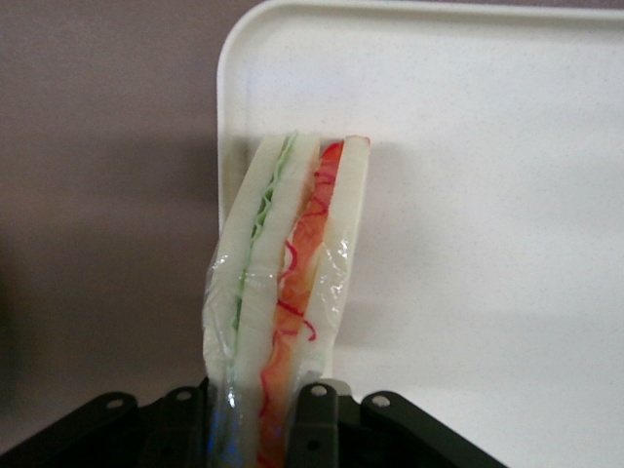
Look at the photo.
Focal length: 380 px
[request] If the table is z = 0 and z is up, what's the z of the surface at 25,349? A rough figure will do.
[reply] 0.00 metres
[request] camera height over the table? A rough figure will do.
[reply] 0.19 metres
